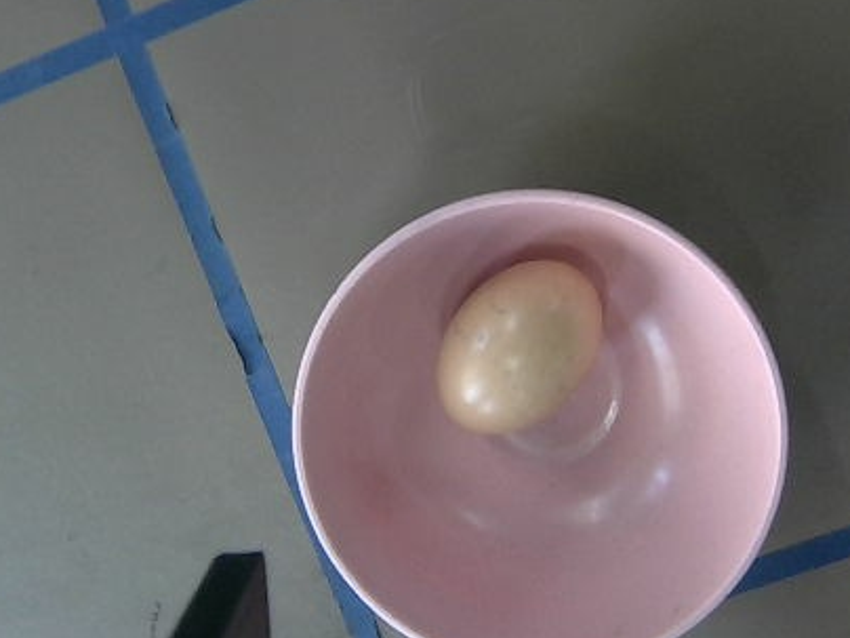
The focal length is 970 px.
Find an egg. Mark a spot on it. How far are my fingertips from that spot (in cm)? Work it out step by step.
Where the fingertips would meet: pixel (558, 574), depth ≈ 16.0 cm
Egg: pixel (520, 344), depth ≈ 28.4 cm
Ahead = object depth - fingertip depth = 28.4 - 16.0 = 12.4 cm
Right of the fingertips ≈ -0.2 cm
Down from the fingertips ≈ -2.2 cm
Total distance = sqrt(ahead^2 + right^2 + down^2) = sqrt(12.4^2 + (-0.2)^2 + (-2.2)^2) = 12.6 cm
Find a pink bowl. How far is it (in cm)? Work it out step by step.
Position in the image: (625, 580)
Edge pixels: (293, 433), (785, 433)
Apparent size = 785 - 293 = 492 px
True size ≈ 13.5 cm
Distance from the camera = focal length * true size / apparent size = 970 * 13.5 / 492 = 26.6 cm
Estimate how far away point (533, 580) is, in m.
0.292
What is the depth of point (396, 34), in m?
0.313
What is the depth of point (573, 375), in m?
0.291
